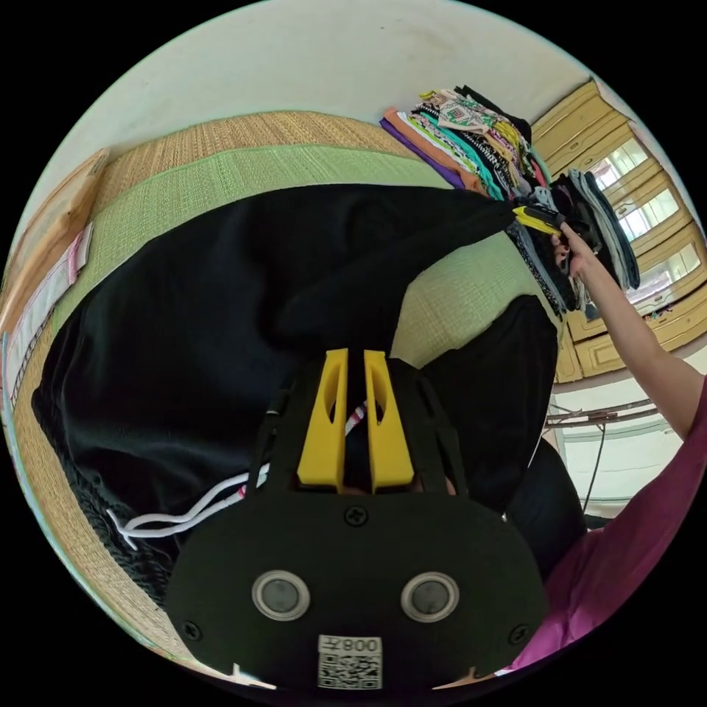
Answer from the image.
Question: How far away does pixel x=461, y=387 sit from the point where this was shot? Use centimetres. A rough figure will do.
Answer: 28 centimetres

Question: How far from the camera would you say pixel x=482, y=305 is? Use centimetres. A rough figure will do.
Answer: 40 centimetres

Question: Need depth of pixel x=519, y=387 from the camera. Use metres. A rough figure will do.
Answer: 0.33 metres

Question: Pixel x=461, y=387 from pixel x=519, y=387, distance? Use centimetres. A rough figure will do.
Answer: 17 centimetres

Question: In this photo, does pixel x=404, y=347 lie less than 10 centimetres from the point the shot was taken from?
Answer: no

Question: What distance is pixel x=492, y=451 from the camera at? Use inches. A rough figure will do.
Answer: 11 inches

